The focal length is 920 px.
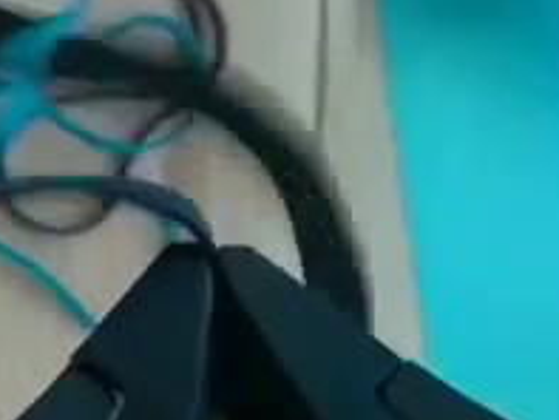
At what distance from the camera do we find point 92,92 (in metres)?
0.20

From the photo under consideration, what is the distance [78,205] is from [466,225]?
0.10 m

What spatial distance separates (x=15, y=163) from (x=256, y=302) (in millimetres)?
111

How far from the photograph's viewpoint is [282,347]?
0.269 feet

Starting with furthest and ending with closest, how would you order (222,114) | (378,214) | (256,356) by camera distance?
1. (378,214)
2. (222,114)
3. (256,356)

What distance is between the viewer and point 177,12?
0.21 metres

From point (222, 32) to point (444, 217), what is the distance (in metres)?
0.07

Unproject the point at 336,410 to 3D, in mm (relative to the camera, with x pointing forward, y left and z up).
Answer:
(71, -4, -15)

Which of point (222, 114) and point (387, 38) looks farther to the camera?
point (387, 38)

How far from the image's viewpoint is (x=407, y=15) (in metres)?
0.25

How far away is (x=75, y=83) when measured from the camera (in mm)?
196

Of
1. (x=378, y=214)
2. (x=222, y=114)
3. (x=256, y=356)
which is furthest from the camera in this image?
(x=378, y=214)

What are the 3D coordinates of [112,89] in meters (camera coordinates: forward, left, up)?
(0.201, 0.037, 0.027)

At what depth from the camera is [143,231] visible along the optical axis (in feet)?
0.67

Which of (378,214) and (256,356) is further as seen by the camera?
(378,214)

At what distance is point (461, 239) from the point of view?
0.24 meters

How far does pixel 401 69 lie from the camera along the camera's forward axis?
9.96 inches

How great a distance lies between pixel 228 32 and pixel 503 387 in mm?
109

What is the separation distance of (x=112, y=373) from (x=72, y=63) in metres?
0.13

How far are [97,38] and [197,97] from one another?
28mm

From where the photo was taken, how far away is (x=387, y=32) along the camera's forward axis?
0.26 m

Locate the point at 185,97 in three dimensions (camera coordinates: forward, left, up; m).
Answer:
(0.214, 0.022, 0.026)
